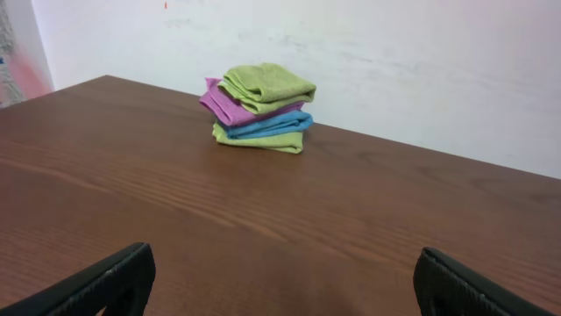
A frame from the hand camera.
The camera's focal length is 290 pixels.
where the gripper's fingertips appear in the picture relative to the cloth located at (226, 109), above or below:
below
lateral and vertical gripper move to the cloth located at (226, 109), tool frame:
3.5 inches to the left and 2.2 inches down
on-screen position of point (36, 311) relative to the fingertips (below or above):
below
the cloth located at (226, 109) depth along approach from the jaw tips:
14.4 inches
